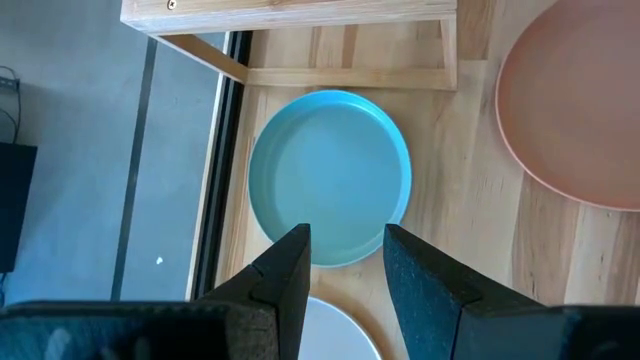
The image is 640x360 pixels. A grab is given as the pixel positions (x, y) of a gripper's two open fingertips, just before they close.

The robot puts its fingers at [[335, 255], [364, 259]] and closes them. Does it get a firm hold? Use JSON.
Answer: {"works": false, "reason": "too_narrow"}

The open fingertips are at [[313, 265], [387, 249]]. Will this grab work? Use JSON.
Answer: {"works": true}

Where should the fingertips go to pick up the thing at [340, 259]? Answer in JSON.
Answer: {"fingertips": [[344, 243], [353, 272]]}

